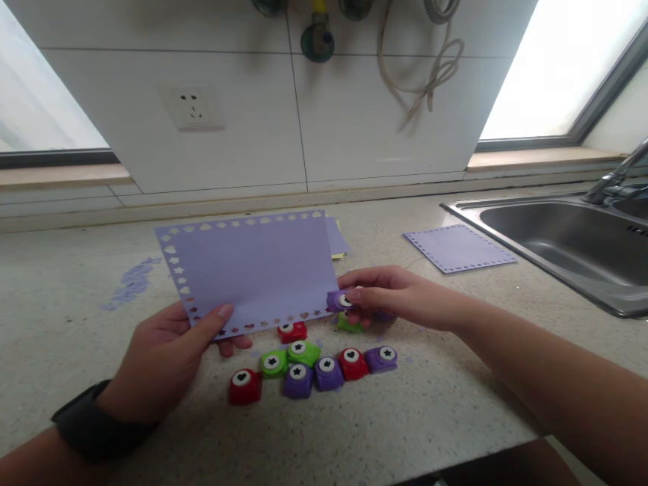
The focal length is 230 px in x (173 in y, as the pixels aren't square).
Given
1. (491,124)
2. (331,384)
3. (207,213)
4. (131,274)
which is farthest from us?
(491,124)

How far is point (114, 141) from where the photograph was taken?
45.4cm

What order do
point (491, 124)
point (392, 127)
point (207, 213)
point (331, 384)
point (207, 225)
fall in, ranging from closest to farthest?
1. point (207, 225)
2. point (331, 384)
3. point (392, 127)
4. point (207, 213)
5. point (491, 124)

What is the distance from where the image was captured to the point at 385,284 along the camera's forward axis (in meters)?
0.240

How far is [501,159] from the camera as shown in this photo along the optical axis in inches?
26.11

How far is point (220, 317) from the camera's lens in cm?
22.8

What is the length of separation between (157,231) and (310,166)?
42.3 cm

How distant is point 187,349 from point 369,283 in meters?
0.181

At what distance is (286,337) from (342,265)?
0.569ft

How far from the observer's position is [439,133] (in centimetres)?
51.2

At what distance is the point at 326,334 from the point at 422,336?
11.7cm

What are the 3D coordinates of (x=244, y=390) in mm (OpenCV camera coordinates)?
(-74, 185, 233)

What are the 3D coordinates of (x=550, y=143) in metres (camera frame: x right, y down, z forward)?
(0.796, -0.465, 0.757)

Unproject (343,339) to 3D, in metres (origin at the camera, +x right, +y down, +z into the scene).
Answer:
(0.024, 0.153, 0.285)

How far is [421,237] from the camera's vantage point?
45.8 cm

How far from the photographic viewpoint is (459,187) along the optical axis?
0.652m

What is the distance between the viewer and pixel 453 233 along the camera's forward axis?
46.7cm

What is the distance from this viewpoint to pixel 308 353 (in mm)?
256

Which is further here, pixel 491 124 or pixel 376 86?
pixel 491 124

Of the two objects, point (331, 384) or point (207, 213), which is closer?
point (331, 384)

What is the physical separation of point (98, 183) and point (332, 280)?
1.963ft

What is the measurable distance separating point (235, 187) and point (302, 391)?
511 millimetres

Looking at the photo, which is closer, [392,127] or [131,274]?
[131,274]
